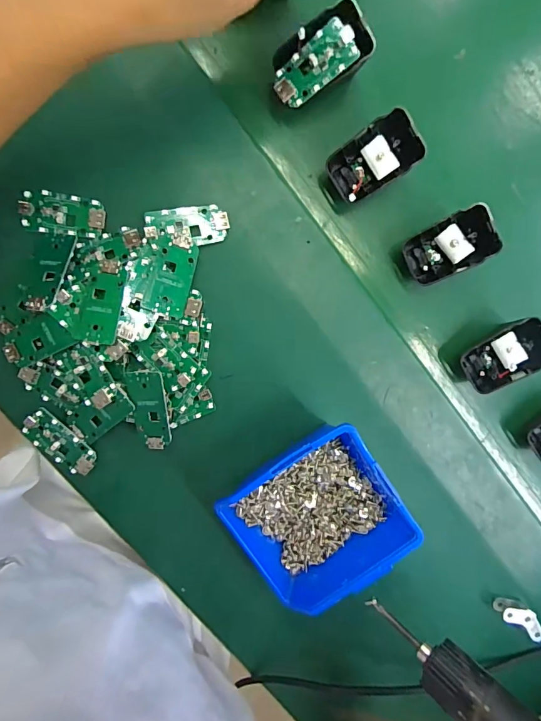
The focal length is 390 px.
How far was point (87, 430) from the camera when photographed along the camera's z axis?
0.318 metres

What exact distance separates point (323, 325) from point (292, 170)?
0.130m

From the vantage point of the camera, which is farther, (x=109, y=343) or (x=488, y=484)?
(x=488, y=484)

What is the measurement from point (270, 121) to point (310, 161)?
4.5cm

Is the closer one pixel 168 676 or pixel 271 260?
pixel 168 676

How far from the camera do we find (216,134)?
0.315 meters

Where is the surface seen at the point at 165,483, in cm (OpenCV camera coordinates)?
(-9.2, 10.8, 34.3)

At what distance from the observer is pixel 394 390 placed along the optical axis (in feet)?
1.129

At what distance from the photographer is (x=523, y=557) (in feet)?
1.230

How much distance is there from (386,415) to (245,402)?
12.3cm

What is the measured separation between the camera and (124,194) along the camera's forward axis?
12.01 inches

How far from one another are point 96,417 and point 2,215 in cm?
16.8

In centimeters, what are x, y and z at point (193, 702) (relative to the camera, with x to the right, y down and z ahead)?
(-4.8, 21.4, 24.5)

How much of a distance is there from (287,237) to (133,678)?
1.012ft

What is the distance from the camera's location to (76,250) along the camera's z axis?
303 millimetres

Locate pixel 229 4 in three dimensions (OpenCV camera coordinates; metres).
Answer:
(-0.022, -0.194, 0.213)

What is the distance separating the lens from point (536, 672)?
397 millimetres

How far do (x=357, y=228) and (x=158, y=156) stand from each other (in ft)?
0.560

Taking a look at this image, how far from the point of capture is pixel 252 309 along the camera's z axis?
0.322 metres

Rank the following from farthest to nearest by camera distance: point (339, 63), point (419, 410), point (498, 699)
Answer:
point (419, 410)
point (339, 63)
point (498, 699)

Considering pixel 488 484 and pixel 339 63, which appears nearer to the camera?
pixel 339 63

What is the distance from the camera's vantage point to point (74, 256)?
302 millimetres

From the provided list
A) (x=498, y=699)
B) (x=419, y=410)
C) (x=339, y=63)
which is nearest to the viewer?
(x=498, y=699)
